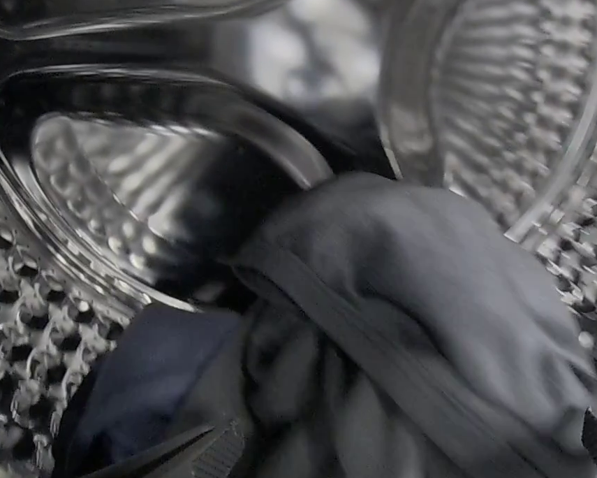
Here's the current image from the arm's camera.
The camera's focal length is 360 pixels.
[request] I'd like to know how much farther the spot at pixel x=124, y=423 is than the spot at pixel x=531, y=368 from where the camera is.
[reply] The spot at pixel x=124, y=423 is 0.051 m farther back.
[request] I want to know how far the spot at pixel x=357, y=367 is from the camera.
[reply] 0.109 m.
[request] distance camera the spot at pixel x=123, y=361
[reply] The spot at pixel x=123, y=361 sits about 0.160 m away.
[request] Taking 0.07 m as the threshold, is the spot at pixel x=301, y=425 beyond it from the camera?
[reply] Yep
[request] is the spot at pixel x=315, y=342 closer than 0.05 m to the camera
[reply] Nope
